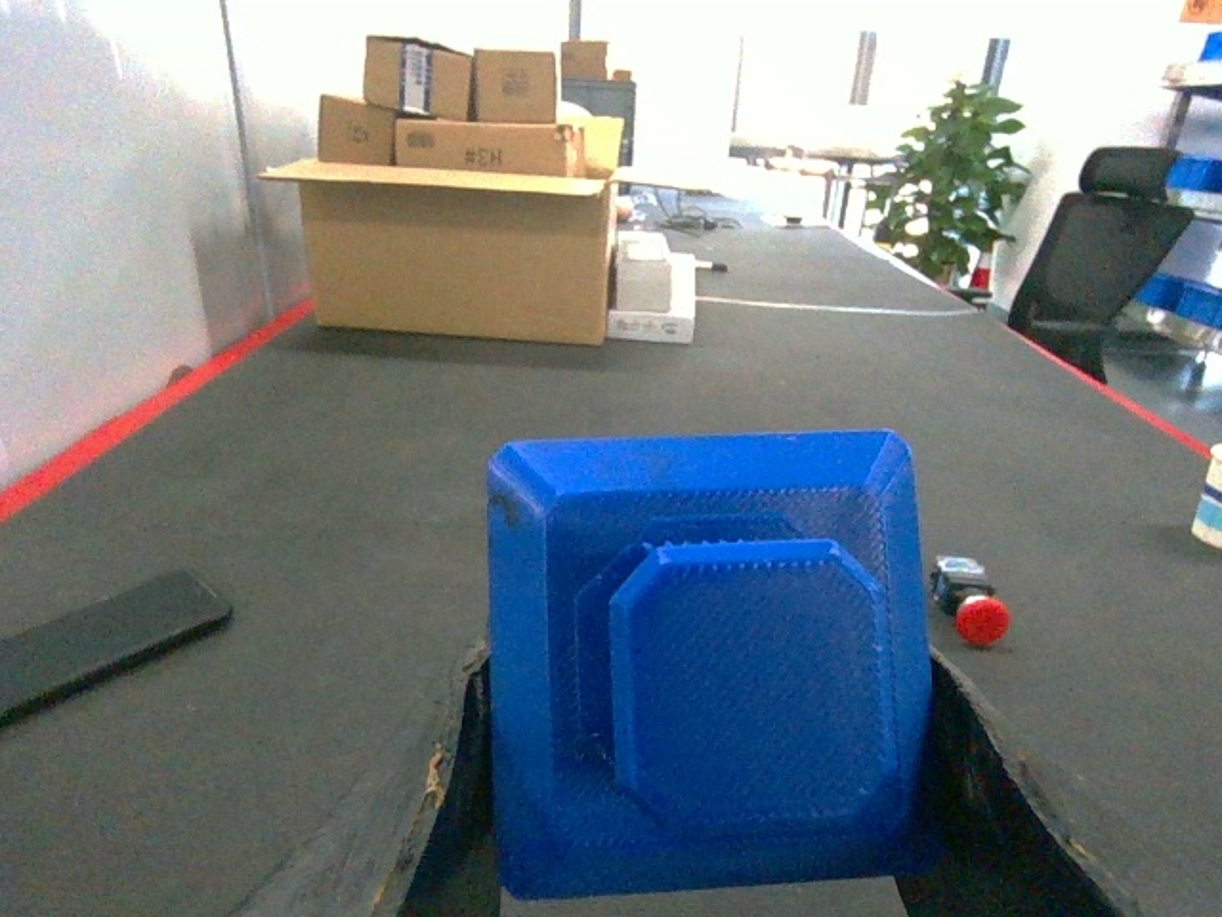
In which direction, right or left, would the cardboard box at pixel <422, 77> travel across the frame if it were brought toward the middle?
Answer:
Right.
If the cardboard box at pixel <422, 77> were pushed directly toward the centre of the photo, which way would it move in the image, left or right?
Answer:
Right.
